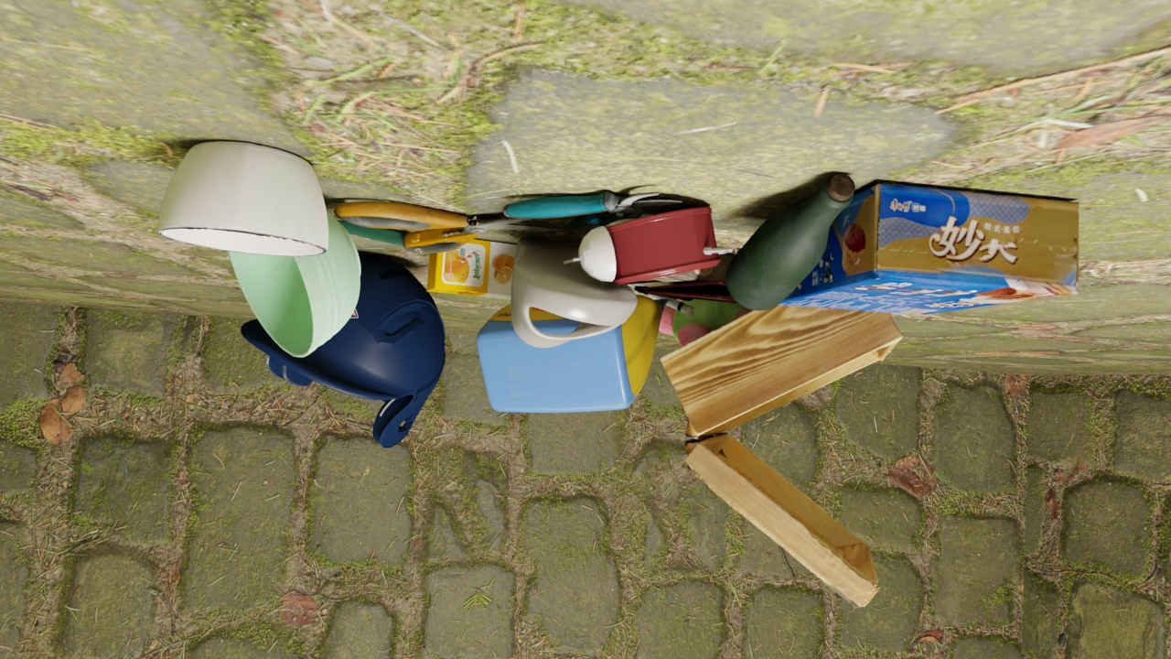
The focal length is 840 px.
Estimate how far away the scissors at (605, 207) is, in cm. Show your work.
Opposite edges: (504, 216), (684, 200)
Actual span across the view ~ 14.8 cm
Span in the image = sqrt((684 - 504)**2 + (216 - 200)**2) = 181 px
Depth = focal length * actual span / span in the image = 840 * 14.8 / 181 = 68.7 cm
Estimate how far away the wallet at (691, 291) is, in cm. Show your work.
Opposite edges: (635, 288), (729, 292)
Actual span across the view ~ 10.1 cm
Span in the image = sqrt((729 - 635)**2 + (292 - 288)**2) = 94 px
Depth = focal length * actual span / span in the image = 840 * 10.1 / 94 = 90.3 cm
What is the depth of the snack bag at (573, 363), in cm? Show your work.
Opposite edges: (480, 363), (654, 352)
Actual span across the view ~ 19.2 cm
Span in the image = sqrt((654 - 480)**2 + (363 - 352)**2) = 174 px
Depth = focal length * actual span / span in the image = 840 * 19.2 / 174 = 92.7 cm
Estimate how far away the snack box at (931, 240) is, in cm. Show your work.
Opposite edges: (828, 243), (1079, 261)
Actual span across the view ~ 20.3 cm
Span in the image = sqrt((1079 - 828)**2 + (261 - 243)**2) = 252 px
Depth = focal length * actual span / span in the image = 840 * 20.3 / 252 = 67.7 cm
